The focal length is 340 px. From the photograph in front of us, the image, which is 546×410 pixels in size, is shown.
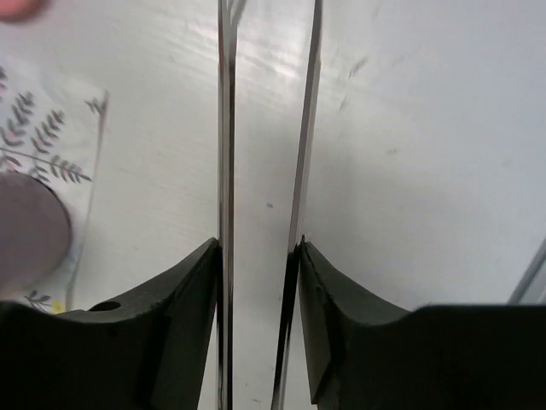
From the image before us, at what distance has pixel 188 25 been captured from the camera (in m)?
0.215

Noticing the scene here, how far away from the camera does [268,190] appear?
23.9 cm

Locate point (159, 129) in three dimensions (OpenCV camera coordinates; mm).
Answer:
(-80, -56, 233)

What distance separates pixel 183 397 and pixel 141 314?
0.037 meters

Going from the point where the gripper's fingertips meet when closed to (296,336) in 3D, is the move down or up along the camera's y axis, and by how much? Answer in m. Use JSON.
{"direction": "down", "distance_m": 0.085}

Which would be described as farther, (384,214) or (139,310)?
(384,214)

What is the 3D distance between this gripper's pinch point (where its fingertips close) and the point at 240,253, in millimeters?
106

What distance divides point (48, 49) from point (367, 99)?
21.8 centimetres

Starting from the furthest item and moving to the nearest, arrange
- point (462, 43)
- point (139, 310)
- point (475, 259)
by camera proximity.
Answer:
point (475, 259)
point (462, 43)
point (139, 310)

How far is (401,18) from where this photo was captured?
205mm

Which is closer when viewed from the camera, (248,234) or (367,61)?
(367,61)

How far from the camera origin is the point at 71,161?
0.243 m

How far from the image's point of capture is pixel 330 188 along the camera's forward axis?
0.773 ft

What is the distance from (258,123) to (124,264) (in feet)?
0.498

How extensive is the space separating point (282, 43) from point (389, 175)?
4.42 inches

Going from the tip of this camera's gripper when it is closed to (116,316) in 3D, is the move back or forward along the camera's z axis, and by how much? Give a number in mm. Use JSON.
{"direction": "back", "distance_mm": 85}

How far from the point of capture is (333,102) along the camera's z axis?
22.1 centimetres

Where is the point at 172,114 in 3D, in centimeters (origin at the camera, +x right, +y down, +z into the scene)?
(-6.9, -6.6, 23.0)

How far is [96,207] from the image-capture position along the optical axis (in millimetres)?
251

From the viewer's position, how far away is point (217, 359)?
10.86 inches

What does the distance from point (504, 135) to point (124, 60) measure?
259mm

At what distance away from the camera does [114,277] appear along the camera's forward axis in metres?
0.266

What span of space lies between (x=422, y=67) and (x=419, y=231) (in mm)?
111

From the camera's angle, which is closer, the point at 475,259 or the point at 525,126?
the point at 525,126

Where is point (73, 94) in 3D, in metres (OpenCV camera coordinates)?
(-0.139, -0.081, 0.231)

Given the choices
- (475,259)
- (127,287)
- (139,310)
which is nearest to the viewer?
(139,310)

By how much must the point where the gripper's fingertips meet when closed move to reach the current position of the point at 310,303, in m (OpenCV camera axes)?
(0.018, 0.012, -0.047)
